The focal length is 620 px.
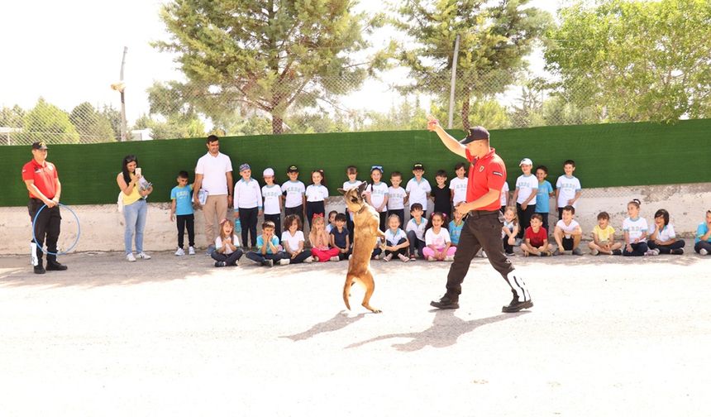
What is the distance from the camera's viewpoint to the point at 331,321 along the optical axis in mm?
6328

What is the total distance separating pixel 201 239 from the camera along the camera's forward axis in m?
12.0

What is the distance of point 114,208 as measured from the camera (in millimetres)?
12039

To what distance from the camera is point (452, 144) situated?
22.3 ft

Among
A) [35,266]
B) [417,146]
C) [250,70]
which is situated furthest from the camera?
[250,70]

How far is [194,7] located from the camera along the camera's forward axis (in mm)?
19578

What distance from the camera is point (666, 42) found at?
1195 centimetres

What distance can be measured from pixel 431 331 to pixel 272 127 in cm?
1128

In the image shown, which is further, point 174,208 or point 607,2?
point 607,2

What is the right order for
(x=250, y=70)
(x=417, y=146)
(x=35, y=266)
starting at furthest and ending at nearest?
(x=250, y=70) > (x=417, y=146) > (x=35, y=266)

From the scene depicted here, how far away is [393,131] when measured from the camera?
12.0 meters

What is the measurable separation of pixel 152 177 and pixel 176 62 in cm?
940

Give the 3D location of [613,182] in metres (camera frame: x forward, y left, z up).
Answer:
(11.95, -4.95, 0.50)

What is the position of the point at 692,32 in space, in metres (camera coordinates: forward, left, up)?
(11.71, -6.32, 3.30)

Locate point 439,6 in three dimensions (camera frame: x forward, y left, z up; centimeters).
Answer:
(1839, -247, 596)

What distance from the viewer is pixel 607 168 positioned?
1196 cm

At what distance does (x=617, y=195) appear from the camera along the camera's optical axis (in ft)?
39.3

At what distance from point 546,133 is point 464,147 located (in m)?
5.86

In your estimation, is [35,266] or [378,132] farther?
[378,132]

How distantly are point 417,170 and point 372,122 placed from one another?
6.63ft

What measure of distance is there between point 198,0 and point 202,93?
124 inches

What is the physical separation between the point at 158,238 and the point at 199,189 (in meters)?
1.47
